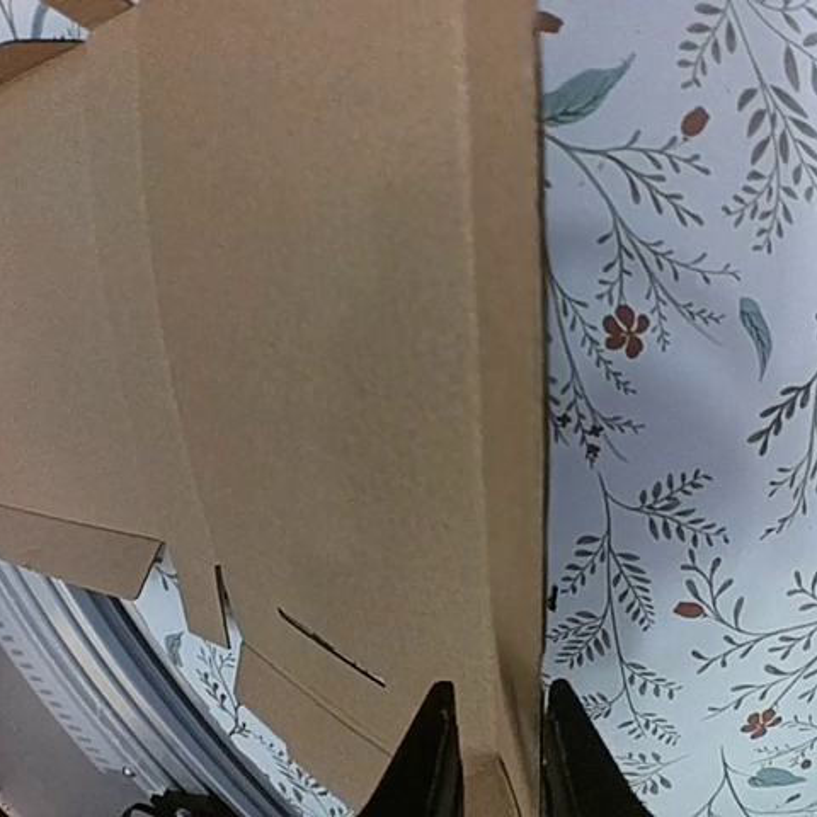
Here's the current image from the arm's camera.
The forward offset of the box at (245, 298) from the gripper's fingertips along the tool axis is 77 mm.
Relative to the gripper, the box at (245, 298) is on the left.
